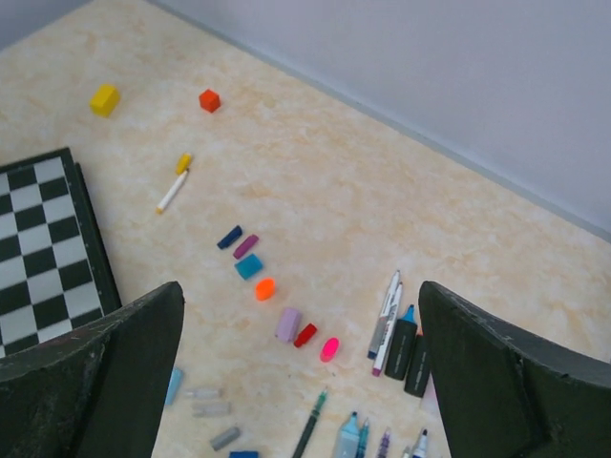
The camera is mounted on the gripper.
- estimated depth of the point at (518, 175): 67 cm.
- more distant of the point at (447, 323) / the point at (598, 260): The point at (598, 260).
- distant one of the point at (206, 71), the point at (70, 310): The point at (206, 71).
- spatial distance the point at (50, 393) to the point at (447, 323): 10 cm.
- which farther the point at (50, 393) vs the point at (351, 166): The point at (351, 166).
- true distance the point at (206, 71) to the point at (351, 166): 33 cm.
